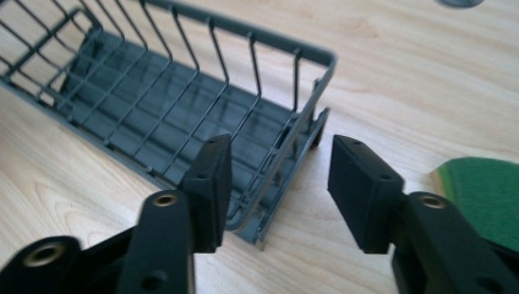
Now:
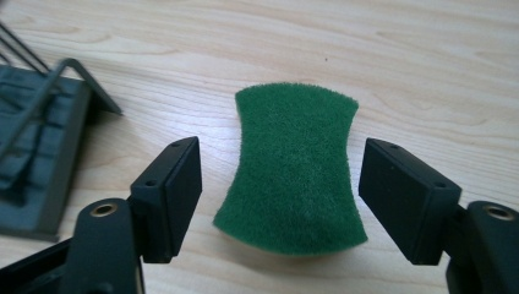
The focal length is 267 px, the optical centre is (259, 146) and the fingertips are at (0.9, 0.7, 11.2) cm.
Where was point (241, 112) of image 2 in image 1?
[457, 181]
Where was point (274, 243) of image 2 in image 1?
out of view
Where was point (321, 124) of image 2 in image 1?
out of view
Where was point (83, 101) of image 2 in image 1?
[313, 138]
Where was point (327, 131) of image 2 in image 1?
out of view
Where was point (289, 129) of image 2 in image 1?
[513, 213]
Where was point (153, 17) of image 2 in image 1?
[344, 51]
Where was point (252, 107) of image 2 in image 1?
[472, 180]
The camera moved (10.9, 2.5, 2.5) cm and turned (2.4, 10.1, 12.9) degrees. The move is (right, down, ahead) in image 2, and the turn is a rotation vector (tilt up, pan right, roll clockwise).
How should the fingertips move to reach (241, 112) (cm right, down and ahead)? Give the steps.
Same point in image 1: (457, 181)
Lens distortion: small
With the camera's turn undone = (457, 181) rotated by (-2.4, -10.1, -12.9) degrees = (396, 152)
Parallax in x = 396 - 241 = 155 px
Pixels from centre = 396 - 259 = 137 px
Depth = (focal length * move right - pixels from centre * move ahead) / parallax = (267 * 10.9 - 137 * 2.5) / 155 = (2910.3 - 342.5) / 155 = 2567.8 / 155 = 16.6 cm
Right of the camera = (x - centre x) * depth / focal length = (241 - 259) * 16.6 / 267 = -1.1 cm
Down from the camera = (y - centre y) * depth / focal length = (112 - 146) * 16.6 / 267 = -2.1 cm
Offset = (right, down, depth) - fingertips = (-1.1, -2.1, 16.6) - (0.9, 0.7, 11.2) = (-2.0, -2.8, 5.4) cm
Would closing now pinch that exact spot? no
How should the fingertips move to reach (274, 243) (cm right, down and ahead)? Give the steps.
Same point in image 1: out of view, so can't triangulate
Depth by eye: about 12.9 cm
Right of the camera = (x - centre x) * depth / focal length = (274 - 259) * 12.9 / 267 = 0.7 cm
Down from the camera = (y - centre y) * depth / focal length = (243 - 146) * 12.9 / 267 = 4.7 cm
Offset = (right, down, depth) - fingertips = (0.7, 4.7, 12.9) - (0.9, 0.7, 11.2) = (-0.2, 4.0, 1.7) cm
Would closing now pinch that exact spot? no
